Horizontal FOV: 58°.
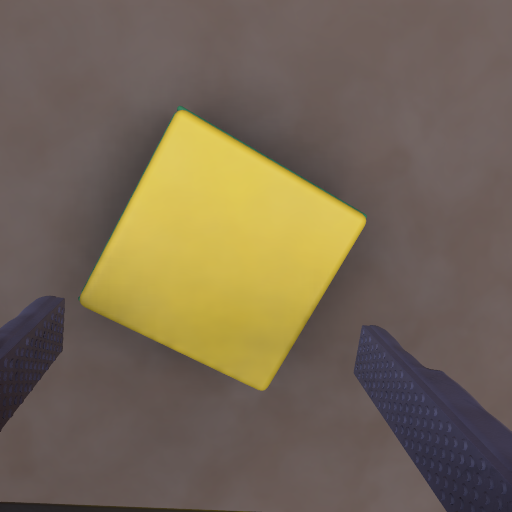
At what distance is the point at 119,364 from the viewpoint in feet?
0.913

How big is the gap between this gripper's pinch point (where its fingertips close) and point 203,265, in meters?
0.032

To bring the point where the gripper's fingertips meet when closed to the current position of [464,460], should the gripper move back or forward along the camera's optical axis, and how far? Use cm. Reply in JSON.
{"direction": "back", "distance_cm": 8.0}

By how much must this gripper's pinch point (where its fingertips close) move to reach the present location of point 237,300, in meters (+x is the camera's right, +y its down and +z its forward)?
(0.009, -0.015, 0.007)

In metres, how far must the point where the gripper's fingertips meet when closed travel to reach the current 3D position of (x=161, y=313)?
0.028

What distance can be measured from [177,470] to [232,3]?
0.278 m

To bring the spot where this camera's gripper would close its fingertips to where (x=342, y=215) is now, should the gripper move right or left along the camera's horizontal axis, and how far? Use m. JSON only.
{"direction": "right", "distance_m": 0.056}

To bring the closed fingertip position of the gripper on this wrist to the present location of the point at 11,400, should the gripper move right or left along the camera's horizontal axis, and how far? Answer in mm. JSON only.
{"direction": "left", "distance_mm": 58}

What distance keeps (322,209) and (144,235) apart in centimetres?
7.9

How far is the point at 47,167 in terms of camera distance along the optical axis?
0.826 feet

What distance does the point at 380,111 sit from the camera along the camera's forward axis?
10.37 inches

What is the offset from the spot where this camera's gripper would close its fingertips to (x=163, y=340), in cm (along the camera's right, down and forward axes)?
(-2.5, 0.3, 0.8)

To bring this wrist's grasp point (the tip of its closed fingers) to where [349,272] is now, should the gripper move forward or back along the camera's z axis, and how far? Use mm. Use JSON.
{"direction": "forward", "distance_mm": 77}

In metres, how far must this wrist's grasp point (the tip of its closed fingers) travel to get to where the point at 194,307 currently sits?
0.017

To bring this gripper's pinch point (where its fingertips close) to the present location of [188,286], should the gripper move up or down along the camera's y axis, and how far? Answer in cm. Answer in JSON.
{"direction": "up", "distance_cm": 2.2}

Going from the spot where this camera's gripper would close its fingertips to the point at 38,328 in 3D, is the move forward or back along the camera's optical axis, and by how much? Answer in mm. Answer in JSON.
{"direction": "back", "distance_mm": 42}

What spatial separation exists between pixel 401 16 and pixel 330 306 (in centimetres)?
16.8

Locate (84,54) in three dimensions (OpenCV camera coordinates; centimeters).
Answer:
(-9.0, -10.5, 24.2)

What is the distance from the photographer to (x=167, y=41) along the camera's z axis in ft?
0.804

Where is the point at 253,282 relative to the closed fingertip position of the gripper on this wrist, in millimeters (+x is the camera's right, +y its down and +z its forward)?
(16, -24, 6)
